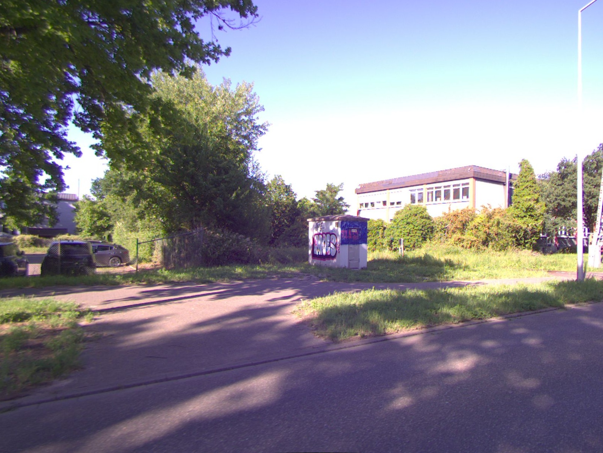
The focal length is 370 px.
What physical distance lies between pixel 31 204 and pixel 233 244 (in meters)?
8.42

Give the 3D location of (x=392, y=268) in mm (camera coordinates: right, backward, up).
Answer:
(3753, -15001, -1673)

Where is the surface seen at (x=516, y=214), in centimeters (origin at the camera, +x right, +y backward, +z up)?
(1794, -2995, 92)

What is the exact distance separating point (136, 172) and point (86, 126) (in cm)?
1674

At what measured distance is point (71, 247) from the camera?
51.5 feet

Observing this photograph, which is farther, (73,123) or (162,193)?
(162,193)

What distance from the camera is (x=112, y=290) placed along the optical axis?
9.49 meters

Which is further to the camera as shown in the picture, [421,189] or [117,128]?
[421,189]

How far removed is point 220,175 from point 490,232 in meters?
21.9

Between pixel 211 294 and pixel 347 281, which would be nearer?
pixel 211 294

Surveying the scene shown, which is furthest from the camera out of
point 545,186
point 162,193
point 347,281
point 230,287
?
point 545,186

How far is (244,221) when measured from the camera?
21.9m

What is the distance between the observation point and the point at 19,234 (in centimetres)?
4953

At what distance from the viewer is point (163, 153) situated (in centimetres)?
2015

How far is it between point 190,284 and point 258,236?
11614 millimetres

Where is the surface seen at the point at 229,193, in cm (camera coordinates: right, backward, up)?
(-387, -2044, 172)

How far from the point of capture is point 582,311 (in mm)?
7250

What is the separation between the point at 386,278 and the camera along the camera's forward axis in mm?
12233

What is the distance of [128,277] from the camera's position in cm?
1137

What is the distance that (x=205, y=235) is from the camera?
1845 cm

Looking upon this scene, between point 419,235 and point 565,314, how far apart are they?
24.6 metres

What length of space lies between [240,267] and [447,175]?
30.9 m

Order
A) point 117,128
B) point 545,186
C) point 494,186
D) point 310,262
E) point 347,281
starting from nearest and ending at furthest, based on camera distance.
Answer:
1. point 117,128
2. point 347,281
3. point 310,262
4. point 545,186
5. point 494,186
